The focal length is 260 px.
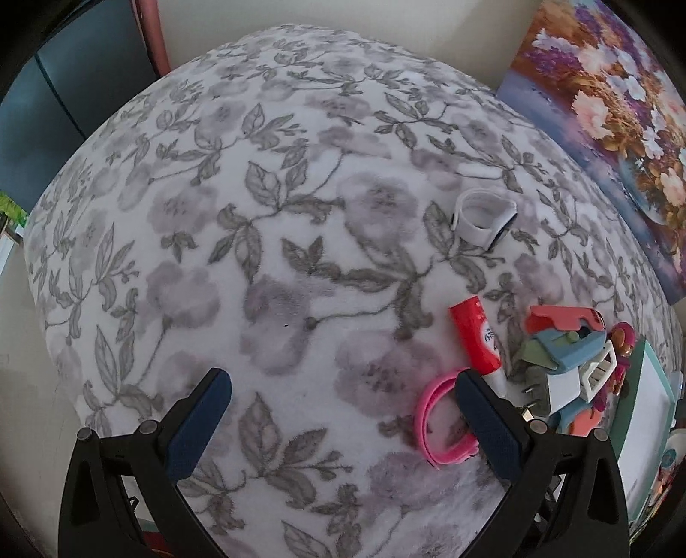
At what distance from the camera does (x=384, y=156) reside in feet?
0.69

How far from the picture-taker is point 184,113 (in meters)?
0.23

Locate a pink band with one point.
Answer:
(433, 422)

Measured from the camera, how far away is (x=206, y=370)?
5.95 inches

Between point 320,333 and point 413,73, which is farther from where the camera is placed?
point 413,73

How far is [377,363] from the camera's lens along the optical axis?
161 mm

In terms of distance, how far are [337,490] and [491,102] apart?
50.4cm

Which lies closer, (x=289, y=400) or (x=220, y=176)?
(x=289, y=400)

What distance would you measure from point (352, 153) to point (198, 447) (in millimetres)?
234

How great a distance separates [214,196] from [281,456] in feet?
0.66

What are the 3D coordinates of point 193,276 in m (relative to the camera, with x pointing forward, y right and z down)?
(0.169, -0.107, -0.013)

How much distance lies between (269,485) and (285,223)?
183 millimetres

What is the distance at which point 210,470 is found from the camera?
13.1 centimetres

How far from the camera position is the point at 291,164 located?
0.20 meters

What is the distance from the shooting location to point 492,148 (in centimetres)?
23.5

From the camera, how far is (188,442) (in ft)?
0.22

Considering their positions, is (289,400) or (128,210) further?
(128,210)

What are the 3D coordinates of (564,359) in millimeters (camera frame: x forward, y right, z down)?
(126, 150, 43)
